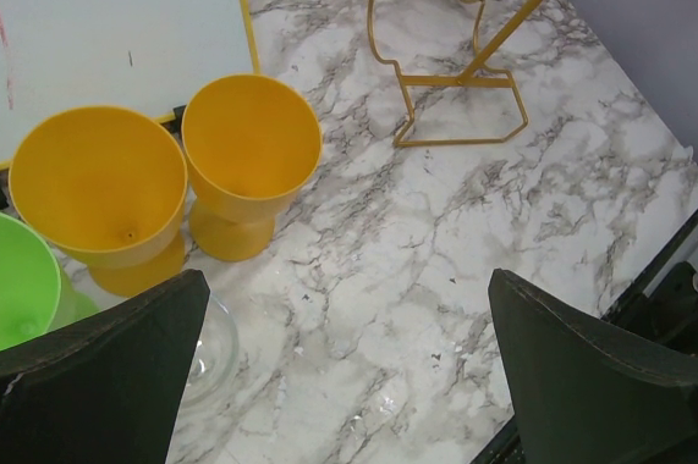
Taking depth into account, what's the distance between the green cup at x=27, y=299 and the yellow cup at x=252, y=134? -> about 17.8 cm
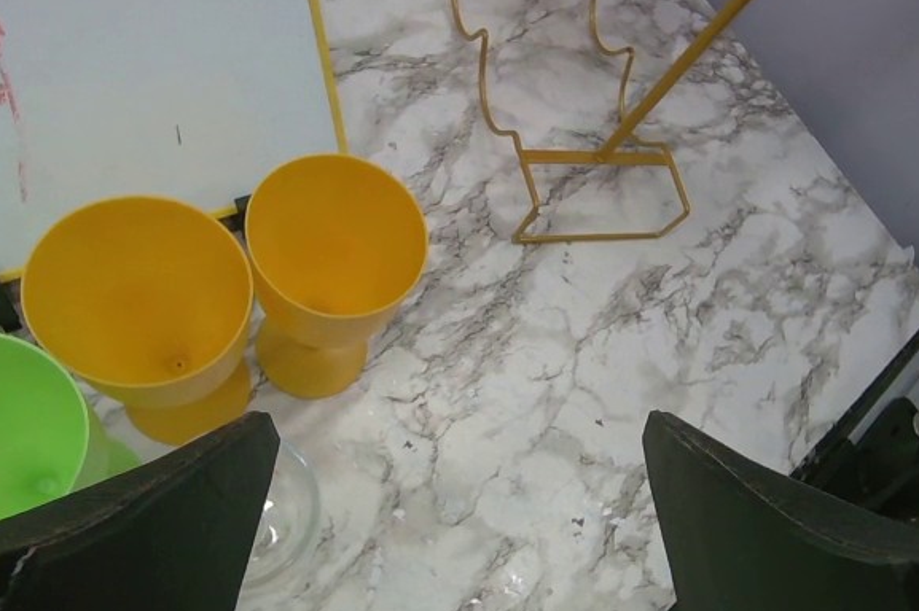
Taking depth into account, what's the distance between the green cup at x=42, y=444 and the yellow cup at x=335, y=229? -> about 17.7 cm
